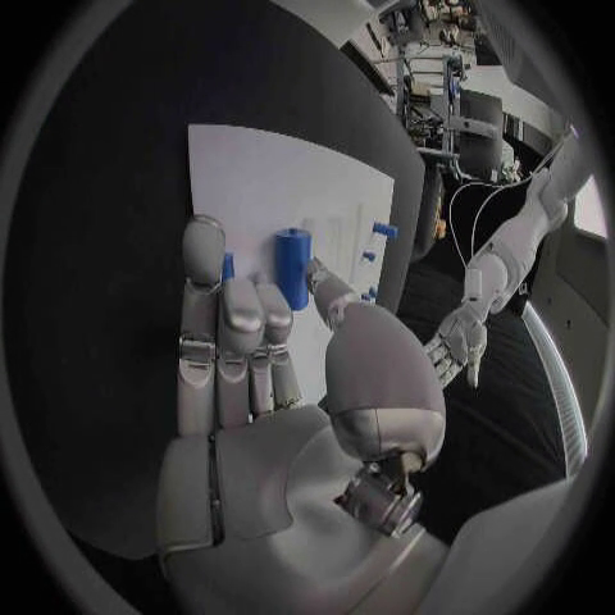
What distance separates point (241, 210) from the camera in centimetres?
12.6 centimeters
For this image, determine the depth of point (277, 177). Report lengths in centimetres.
13.8 centimeters
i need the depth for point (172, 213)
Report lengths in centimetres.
9.3 centimeters
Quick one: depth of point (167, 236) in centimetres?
9.5 centimeters
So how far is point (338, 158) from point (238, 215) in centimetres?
14.1 centimeters
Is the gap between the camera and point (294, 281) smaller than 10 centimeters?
no
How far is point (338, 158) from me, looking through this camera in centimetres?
18.0 centimeters
